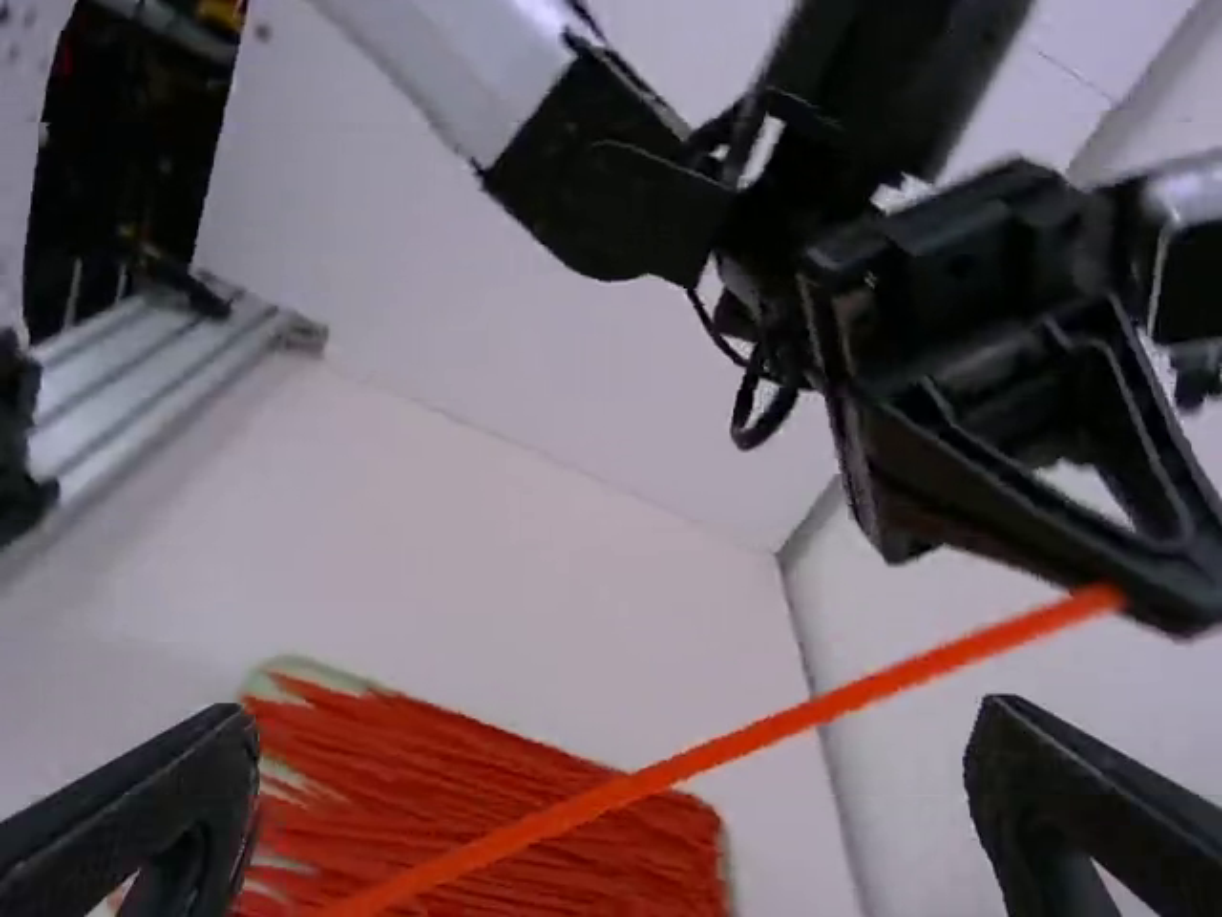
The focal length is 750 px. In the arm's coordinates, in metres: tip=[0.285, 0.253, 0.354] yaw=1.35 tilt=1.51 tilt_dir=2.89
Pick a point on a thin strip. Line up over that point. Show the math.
Thin strip: at (1096, 600)
Going straight down, the gripper lands: below the picture
Offset right in the picture ≈ 0.095 m
Offset up in the picture ≈ 0.051 m
Picture right, in the arm's axes = (cos(yaw), sin(yaw)) = (cos(1.35), sin(1.35)) = (0.219, 0.976)
Picture up, in the arm's axes = (-sin(yaw), cos(yaw)) = (-0.976, 0.219)
Move = offset right × picture right + offset up × picture up = 0.095 × (0.219, 0.976) + 0.051 × (-0.976, 0.219) = (-0.029, 0.104) m
Goal = tip + move = (0.285, 0.253) + (-0.029, 0.104) = (0.256, 0.357) m
Length of the move = √((-0.029)² + 0.104²) = 0.108 m
Lined up to begin with (within 0.02 m)? 0.108 ≥ 0.02, so no
